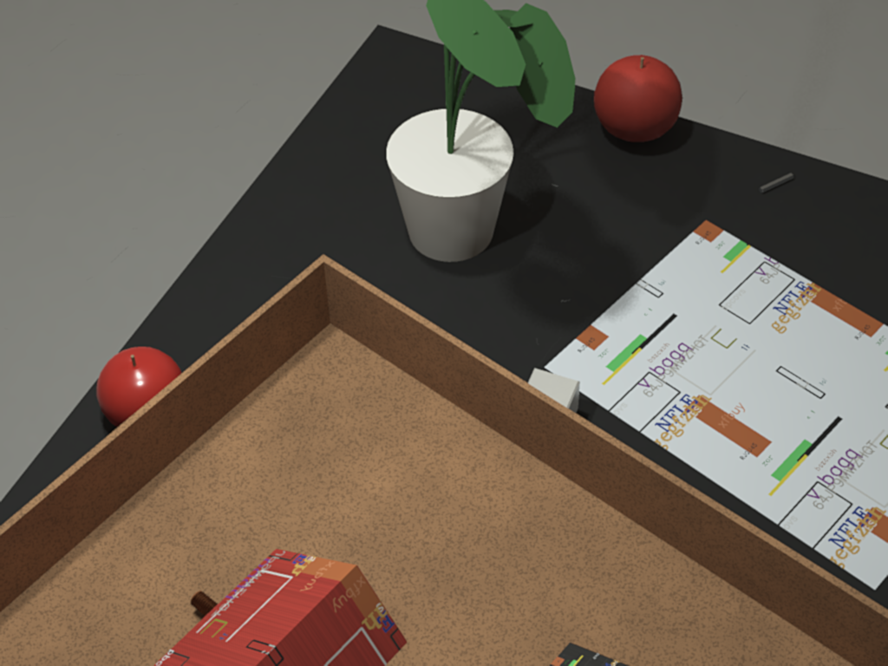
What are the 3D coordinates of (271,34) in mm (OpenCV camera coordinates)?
(-284, -492, 2635)

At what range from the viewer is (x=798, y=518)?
3.749 feet

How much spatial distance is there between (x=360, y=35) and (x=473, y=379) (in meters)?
1.563

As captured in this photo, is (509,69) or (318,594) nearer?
(318,594)

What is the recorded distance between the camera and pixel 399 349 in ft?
3.980

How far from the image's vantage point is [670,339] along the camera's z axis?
4.103ft

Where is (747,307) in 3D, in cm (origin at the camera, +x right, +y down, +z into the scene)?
(24.1, -2.0, 127.1)

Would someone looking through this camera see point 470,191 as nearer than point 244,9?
Yes

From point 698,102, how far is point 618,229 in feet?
4.079

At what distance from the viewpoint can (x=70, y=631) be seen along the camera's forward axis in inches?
42.86

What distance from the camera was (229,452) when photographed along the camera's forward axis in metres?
1.184

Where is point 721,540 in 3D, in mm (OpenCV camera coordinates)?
(187, 140, 1078)

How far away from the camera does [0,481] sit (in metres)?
2.066

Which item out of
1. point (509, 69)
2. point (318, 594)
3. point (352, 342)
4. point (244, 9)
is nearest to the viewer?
point (318, 594)

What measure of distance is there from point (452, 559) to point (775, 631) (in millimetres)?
226

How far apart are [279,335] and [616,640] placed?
1.124 ft

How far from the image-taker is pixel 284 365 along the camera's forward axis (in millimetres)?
1236

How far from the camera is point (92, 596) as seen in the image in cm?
110.6

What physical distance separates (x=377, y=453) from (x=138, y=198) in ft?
4.309

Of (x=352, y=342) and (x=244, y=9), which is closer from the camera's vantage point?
(x=352, y=342)

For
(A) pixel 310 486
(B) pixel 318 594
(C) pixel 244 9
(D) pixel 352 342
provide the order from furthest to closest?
(C) pixel 244 9
(D) pixel 352 342
(A) pixel 310 486
(B) pixel 318 594

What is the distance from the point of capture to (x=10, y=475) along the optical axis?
2072 millimetres

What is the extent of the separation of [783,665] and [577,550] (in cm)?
16.0
